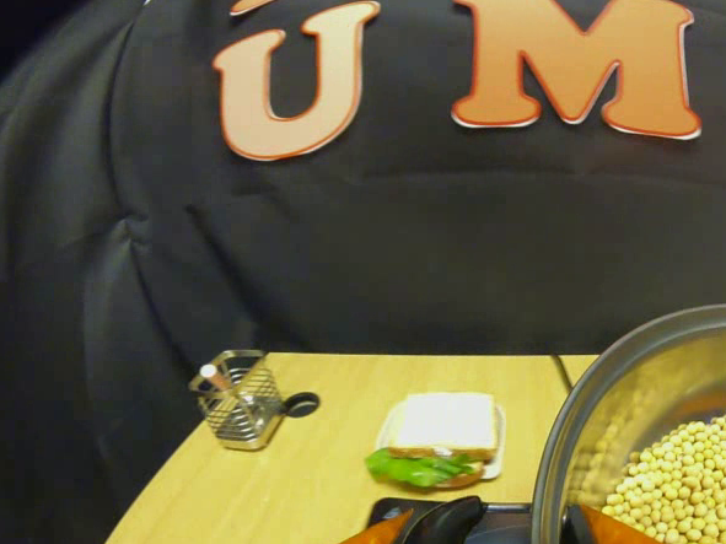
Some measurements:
Which is further off, point column 679, row 123 or point column 639, row 258? Reply in plain English. Point column 639, row 258, I'd say.
In this image, is point column 281, row 262 over 100 cm away from the camera? nope
Is point column 667, row 457 or point column 162, row 392 the nearer one? Reply in plain English. That's point column 667, row 457.
Tell me the distance from the viewpoint to point column 566, row 118. A rough figure will do. Reply in plain English. 45 cm, roughly.
How far does point column 343, row 310 lie from the point of view of this shot? A rough figure will do. Reply in plain English. The depth is 70 cm.
I'm wondering how far point column 639, row 258 is from point column 667, row 457. A rough figure will do. Reply in plain English. My estimate is 45 cm.
What's the straight distance from point column 343, row 310 over to point column 162, row 392? A rough figure will do. Reply in plain English. That's roughly 40 cm.
